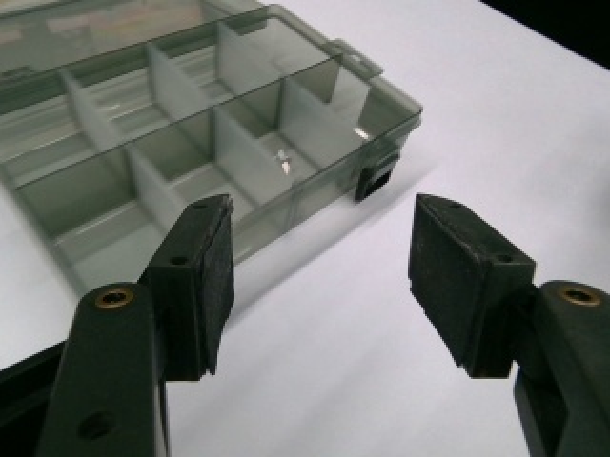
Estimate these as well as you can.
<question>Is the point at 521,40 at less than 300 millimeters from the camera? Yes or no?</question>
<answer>no</answer>
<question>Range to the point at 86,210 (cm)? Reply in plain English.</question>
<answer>In this image, the depth of the point at 86,210 is roughly 19.1 centimeters.</answer>
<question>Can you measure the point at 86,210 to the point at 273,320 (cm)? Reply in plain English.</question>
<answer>The point at 273,320 lies at a distance from the point at 86,210 of about 10.2 centimeters.</answer>
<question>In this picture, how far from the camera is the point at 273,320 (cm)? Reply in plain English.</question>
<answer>The distance between the lens and the point at 273,320 is 18.8 centimeters.</answer>
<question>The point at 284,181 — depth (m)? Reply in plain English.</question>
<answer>The point at 284,181 lies at roughly 0.189 meters from the camera.</answer>
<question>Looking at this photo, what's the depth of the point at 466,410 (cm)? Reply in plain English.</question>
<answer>The point at 466,410 has a depth from the camera of 18.0 centimeters.</answer>
